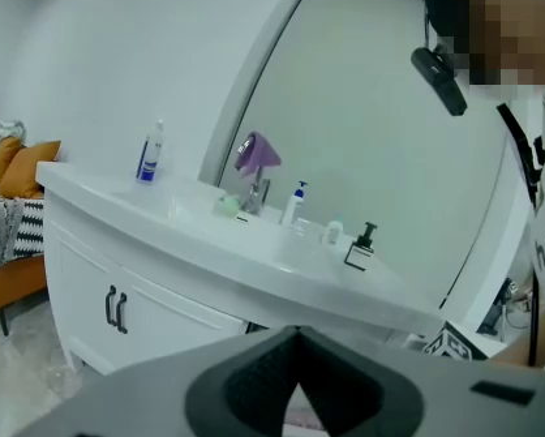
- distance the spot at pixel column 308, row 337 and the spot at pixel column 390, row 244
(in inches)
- The straight-line distance between the spot at pixel column 308, row 337 and the spot at pixel column 390, row 244 is 41.1 in.
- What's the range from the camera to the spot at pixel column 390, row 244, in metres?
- Seen from the camera, the spot at pixel column 390, row 244 lies at a depth of 0.931 m.
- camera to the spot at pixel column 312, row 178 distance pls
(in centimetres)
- Looking through the camera, the spot at pixel column 312, row 178 is about 93.9 cm away.
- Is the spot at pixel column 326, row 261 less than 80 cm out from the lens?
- yes
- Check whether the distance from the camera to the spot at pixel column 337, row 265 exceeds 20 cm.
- yes
